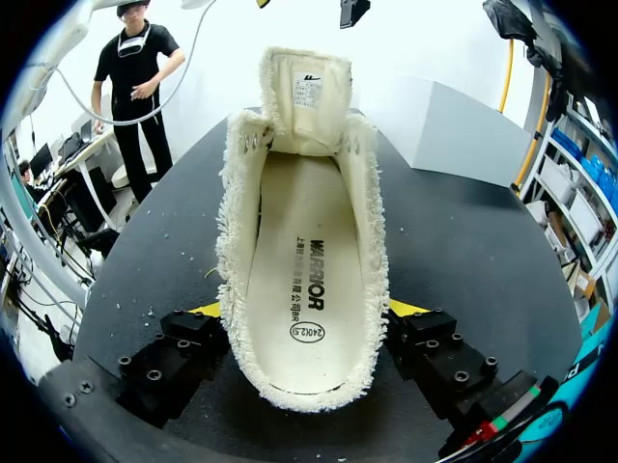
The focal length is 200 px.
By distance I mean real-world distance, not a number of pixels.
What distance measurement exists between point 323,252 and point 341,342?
2.06 inches

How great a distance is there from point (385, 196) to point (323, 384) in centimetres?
19.5

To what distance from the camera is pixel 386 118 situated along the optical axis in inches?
13.73

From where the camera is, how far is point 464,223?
0.618 feet

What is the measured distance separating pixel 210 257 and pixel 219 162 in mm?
174

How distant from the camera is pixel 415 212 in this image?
19.7cm

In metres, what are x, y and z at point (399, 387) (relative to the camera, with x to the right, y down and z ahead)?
(0.054, 0.095, 0.086)

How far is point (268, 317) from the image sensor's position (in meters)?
0.089

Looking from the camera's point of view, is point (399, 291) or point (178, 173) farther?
point (178, 173)

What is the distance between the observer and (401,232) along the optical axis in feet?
0.575

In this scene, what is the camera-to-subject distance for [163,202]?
0.662ft

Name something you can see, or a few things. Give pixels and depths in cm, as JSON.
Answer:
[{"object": "insole", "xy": [300, 290], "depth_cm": 10.1}]

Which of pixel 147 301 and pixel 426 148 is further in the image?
pixel 426 148

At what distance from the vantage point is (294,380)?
0.220 feet

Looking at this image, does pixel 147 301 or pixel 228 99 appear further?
pixel 228 99

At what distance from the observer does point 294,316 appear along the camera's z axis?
0.091 metres

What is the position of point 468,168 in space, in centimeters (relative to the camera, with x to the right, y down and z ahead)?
(27.0, -10.4, 25.9)

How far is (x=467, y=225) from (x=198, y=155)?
403mm
